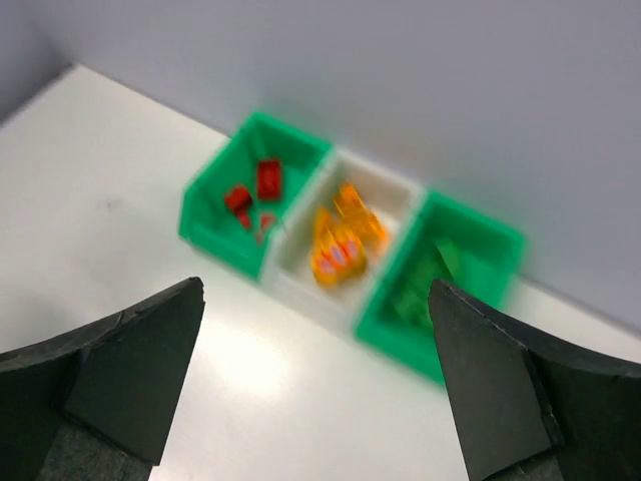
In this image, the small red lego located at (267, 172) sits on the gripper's left.
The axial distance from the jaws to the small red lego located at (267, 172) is 33.1 cm.
